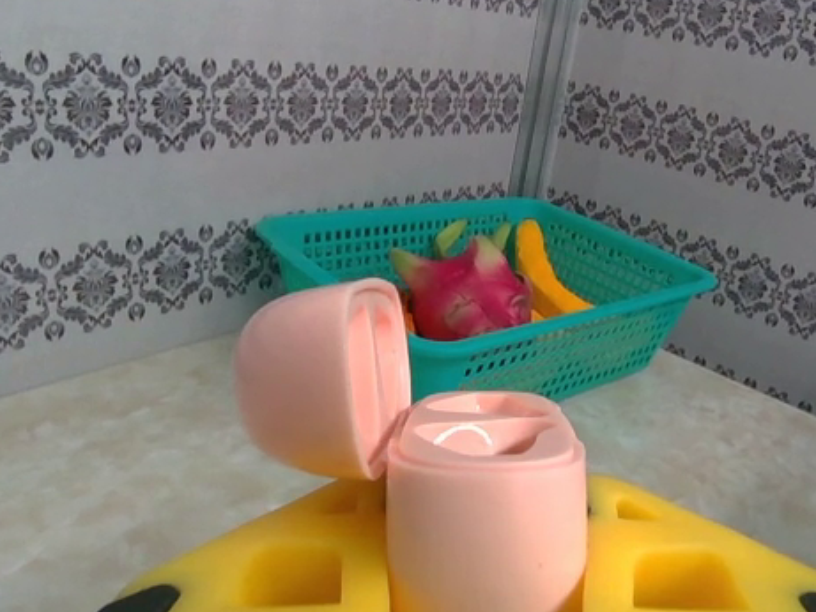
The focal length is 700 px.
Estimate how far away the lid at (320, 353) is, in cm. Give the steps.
Real size ≈ 2.0 cm
Endpoints: (317, 288), (328, 474)
Apparent size = sqrt((328 - 317)^2 + (474 - 288)^2) = 186 px
Distance from the camera = focal length * real size / apparent size = 700 * 2.0 / 186 = 7.5 cm
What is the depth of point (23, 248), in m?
0.466
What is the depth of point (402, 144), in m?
0.716
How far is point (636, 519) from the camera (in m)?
0.079
